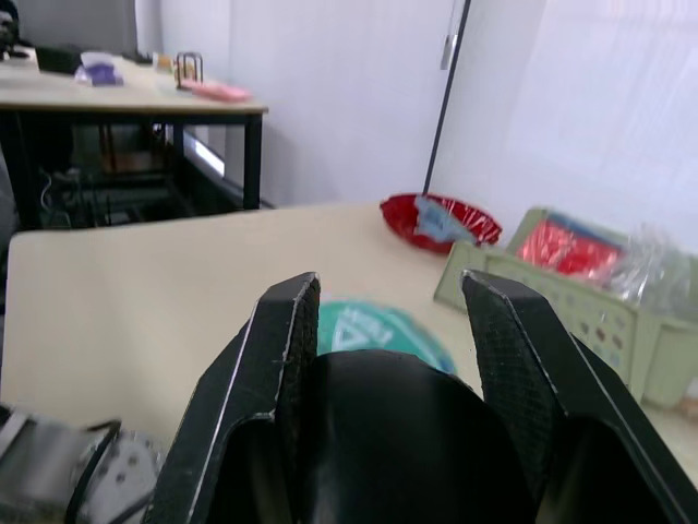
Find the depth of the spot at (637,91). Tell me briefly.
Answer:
It's about 733 mm away.
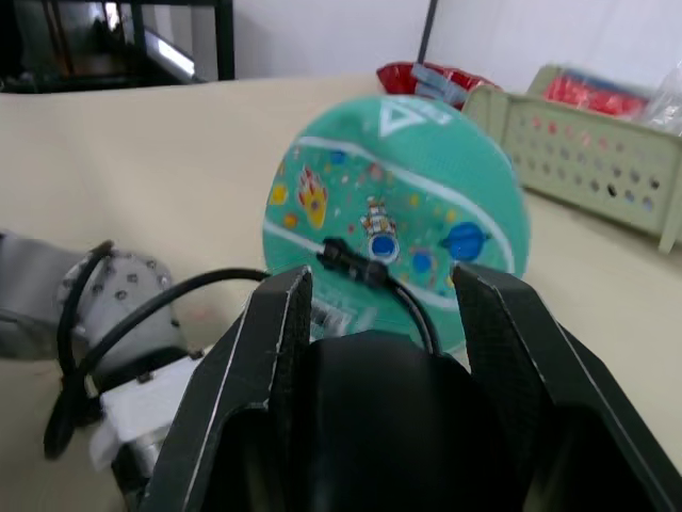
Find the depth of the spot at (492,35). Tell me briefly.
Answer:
It's about 876 mm away.
